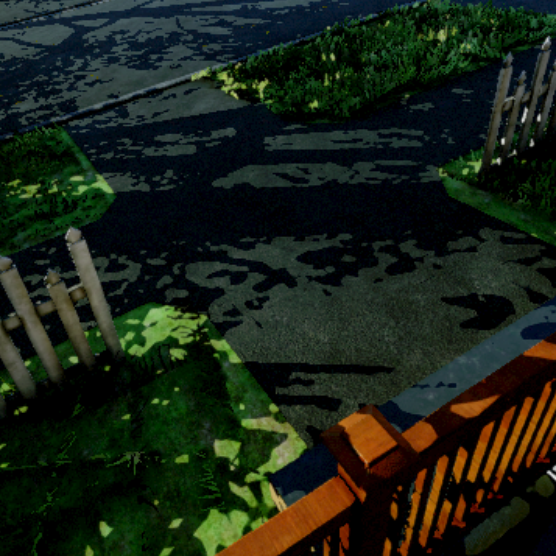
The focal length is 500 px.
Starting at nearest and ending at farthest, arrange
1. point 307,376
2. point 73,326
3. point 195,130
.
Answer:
point 73,326
point 307,376
point 195,130

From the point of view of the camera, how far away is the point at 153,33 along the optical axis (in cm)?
899

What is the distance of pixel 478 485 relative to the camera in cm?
180

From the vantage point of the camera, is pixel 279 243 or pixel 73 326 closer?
pixel 73 326

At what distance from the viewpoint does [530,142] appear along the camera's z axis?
492cm

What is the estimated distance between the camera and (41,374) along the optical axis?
3.19m

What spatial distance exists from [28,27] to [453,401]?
41.1ft

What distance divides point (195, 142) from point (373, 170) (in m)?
1.98

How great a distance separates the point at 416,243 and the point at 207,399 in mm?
2013

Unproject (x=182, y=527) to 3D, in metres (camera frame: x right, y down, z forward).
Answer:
(-0.47, 1.15, 2.51)

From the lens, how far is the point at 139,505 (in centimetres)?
258

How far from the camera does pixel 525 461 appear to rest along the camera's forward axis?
1975 mm

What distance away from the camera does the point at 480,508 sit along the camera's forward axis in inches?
78.3

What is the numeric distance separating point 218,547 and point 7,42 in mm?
10975

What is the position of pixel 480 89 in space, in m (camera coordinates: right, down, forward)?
(2.26, -2.17, 5.87)

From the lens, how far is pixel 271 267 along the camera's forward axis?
151 inches

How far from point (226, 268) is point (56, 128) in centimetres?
399

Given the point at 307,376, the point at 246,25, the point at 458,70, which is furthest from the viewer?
the point at 246,25

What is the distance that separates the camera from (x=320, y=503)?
1222 millimetres

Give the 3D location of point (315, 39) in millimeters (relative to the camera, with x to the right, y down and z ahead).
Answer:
(610, -3911, 7899)

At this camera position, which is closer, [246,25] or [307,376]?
[307,376]

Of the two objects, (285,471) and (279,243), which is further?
(279,243)

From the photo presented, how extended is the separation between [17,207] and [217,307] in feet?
8.58
